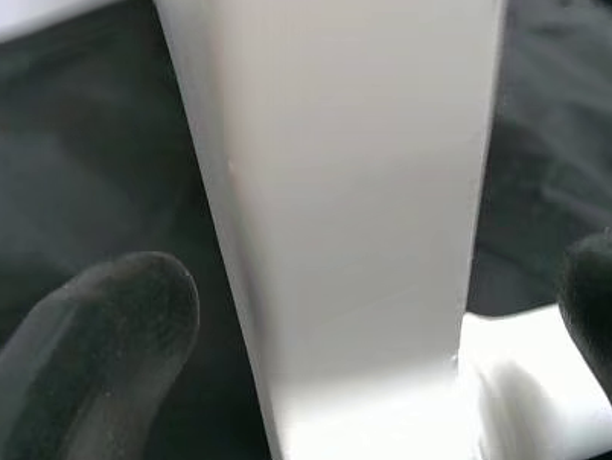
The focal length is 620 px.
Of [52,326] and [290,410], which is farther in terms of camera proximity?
[290,410]

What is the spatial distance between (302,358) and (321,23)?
0.054 meters

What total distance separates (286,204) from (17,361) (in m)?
0.035

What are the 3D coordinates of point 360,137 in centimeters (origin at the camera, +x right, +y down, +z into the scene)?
(0.7, -1.1, 7.6)

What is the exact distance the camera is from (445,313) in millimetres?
96

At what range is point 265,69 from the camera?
0.223ft

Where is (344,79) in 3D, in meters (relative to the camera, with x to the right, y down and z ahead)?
(0.004, -0.017, 0.071)

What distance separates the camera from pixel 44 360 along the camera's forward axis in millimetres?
64

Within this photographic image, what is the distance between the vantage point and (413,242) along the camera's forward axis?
8.9cm

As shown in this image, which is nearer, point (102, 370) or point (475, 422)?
point (102, 370)

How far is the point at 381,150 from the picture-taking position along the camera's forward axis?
79 millimetres

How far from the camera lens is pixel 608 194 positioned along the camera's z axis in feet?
0.802

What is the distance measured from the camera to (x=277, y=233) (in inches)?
3.25

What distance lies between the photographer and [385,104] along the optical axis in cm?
7.6

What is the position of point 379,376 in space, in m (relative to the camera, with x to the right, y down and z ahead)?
(0.012, 0.024, 0.103)

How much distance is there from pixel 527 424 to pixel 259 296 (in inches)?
2.32

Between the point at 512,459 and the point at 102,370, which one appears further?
the point at 512,459

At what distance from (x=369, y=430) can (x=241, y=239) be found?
4.2cm

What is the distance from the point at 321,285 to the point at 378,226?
13 millimetres

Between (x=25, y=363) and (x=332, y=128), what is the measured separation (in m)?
0.042

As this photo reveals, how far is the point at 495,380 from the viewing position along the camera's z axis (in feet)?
0.383
